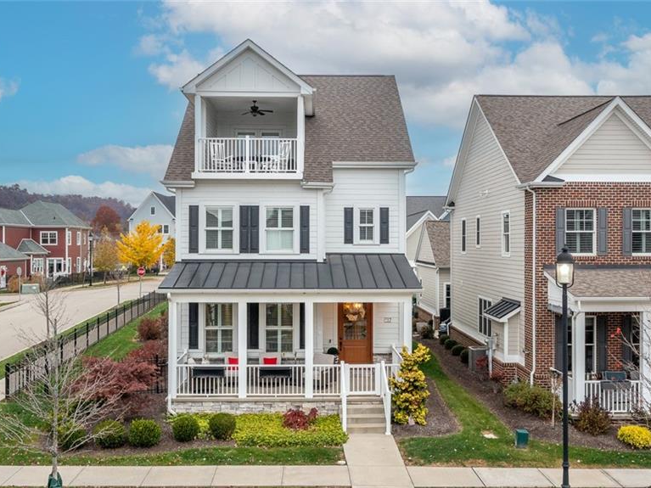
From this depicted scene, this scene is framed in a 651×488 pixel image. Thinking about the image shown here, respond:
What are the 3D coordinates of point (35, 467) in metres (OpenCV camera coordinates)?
(-6.08, 4.67, 11.02)

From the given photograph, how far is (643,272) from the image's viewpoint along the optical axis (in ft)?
50.6

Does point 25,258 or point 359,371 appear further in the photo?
point 25,258

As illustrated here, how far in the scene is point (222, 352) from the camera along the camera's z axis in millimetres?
16242

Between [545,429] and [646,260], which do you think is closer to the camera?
[545,429]

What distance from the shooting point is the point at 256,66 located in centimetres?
1618

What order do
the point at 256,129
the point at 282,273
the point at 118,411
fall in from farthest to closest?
1. the point at 256,129
2. the point at 282,273
3. the point at 118,411

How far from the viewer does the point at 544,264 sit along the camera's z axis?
615 inches

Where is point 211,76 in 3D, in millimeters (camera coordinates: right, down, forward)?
(-3490, -5129, 16133)

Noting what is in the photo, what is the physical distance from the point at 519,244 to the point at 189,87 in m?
11.4

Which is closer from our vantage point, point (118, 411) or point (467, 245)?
point (118, 411)

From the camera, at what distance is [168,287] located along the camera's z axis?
47.0 feet

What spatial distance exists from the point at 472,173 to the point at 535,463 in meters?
12.7

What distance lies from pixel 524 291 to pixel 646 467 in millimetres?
6074

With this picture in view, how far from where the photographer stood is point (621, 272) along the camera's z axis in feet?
50.5

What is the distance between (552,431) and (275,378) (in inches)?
288

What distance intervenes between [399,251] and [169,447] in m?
9.16

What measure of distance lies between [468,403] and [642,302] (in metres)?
5.42

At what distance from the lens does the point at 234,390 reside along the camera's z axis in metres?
14.6

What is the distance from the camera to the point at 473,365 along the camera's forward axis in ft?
63.2

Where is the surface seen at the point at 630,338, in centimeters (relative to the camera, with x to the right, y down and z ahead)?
(916, 283, 1579)

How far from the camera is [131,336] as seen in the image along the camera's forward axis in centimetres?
2516

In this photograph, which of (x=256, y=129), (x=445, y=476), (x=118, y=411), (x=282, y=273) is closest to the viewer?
(x=445, y=476)
